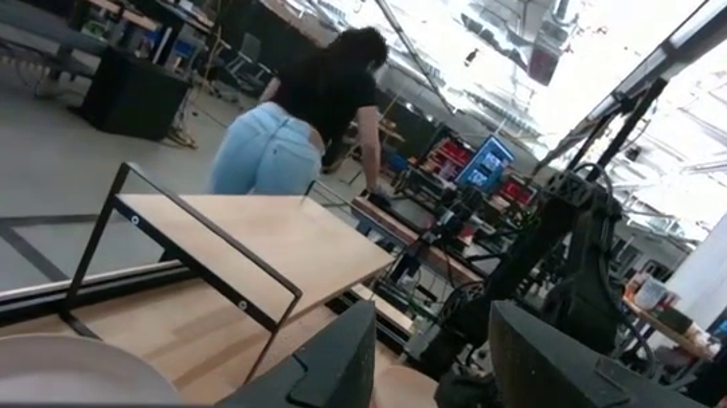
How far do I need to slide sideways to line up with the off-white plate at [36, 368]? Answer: 32.2 cm to the left.
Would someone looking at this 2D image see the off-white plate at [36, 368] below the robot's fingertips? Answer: Yes.
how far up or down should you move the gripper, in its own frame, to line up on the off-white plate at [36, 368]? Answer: 17.0 cm down.
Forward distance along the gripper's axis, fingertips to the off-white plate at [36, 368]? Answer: 21.3 cm.
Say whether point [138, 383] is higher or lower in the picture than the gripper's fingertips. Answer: Lower.
